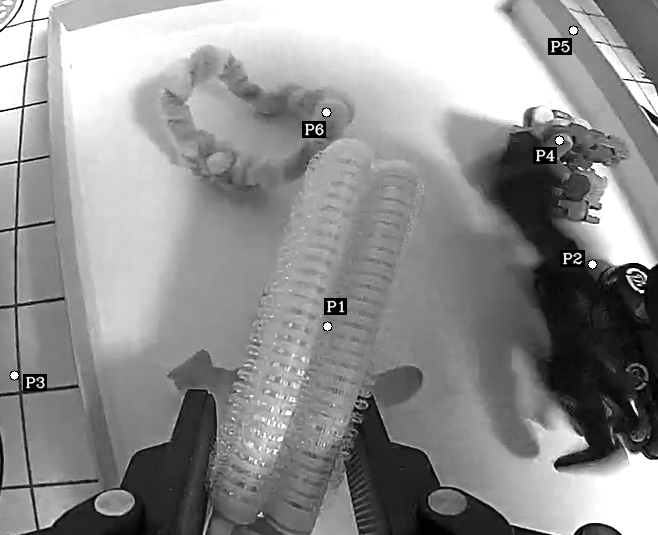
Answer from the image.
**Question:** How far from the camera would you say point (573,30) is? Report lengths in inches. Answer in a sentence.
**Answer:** Relative to the camera, point (573,30) sits at a depth of 8.4 in.

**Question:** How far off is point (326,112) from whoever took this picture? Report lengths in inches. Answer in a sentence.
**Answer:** The z-distance from the camera to point (326,112) is 6.0 in.

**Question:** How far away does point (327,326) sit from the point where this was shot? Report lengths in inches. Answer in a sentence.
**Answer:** By my estimate, point (327,326) is 4.1 in from the camera.

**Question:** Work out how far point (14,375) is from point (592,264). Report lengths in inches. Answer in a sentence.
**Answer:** Point (14,375) and point (592,264) are 8.3 in apart.

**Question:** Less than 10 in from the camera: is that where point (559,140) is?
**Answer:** yes

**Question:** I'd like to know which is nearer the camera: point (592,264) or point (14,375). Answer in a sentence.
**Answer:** Of point (592,264) and point (14,375), the one in front from the camera's view is point (14,375).

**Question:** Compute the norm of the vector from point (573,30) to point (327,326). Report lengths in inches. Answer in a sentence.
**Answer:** Point (573,30) and point (327,326) sit about 8.1 in from each other.

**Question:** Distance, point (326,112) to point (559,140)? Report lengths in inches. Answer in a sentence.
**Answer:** The vector from point (326,112) to point (559,140) has a length of 3.1 in.

